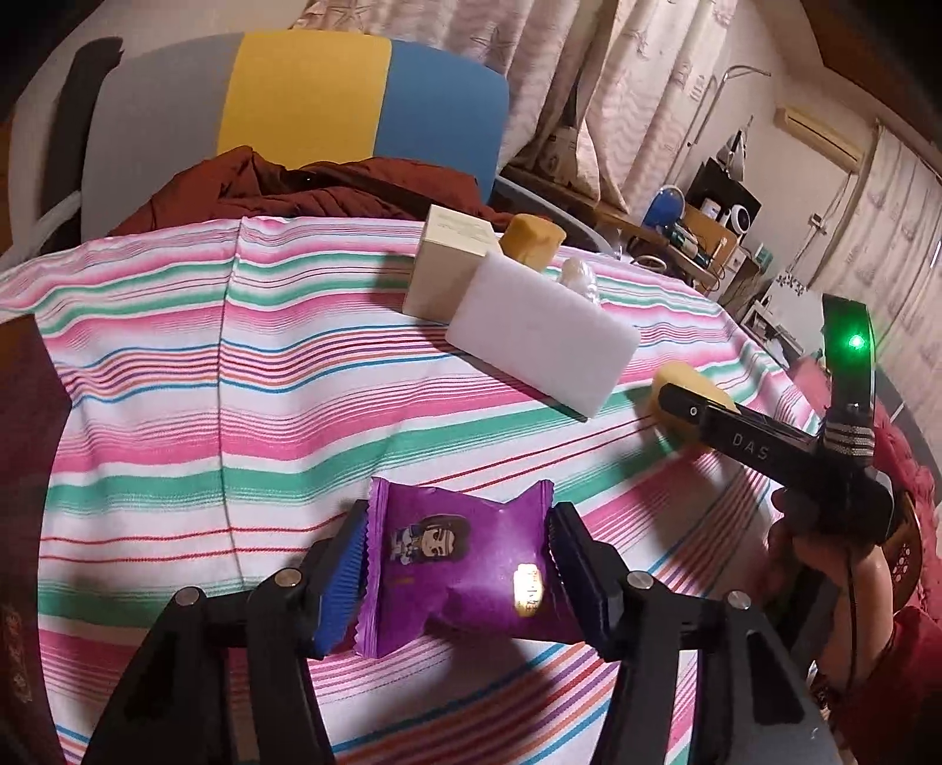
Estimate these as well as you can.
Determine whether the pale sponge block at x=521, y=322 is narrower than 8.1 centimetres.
Yes.
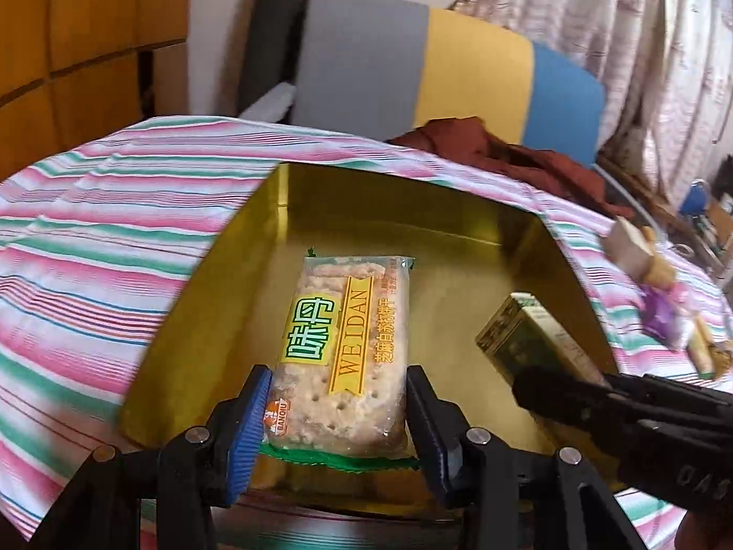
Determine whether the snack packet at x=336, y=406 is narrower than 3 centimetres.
No.
